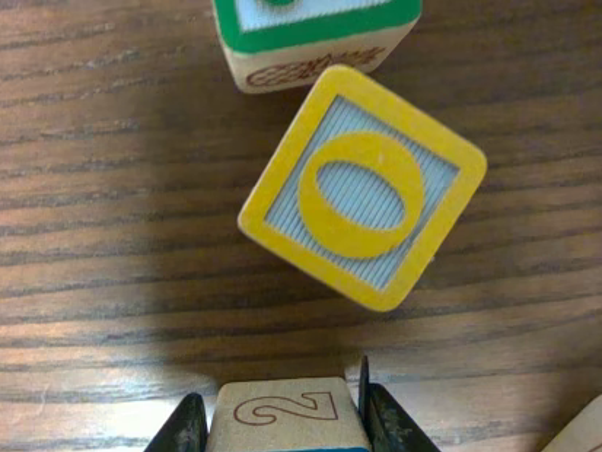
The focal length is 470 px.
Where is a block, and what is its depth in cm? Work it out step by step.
Location: (369, 182)
Edges: (310, 273), (413, 107)
Size in pixels = sqrt((413 - 310)^2 + (273 - 107)^2) = 195 px
Physical size ≈ 2.9 cm
Depth = focal length * physical size / size in pixels = 470 * 2.9 / 195 = 7.0 cm
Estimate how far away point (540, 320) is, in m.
0.107
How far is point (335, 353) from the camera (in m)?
0.108
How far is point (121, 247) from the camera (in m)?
0.105
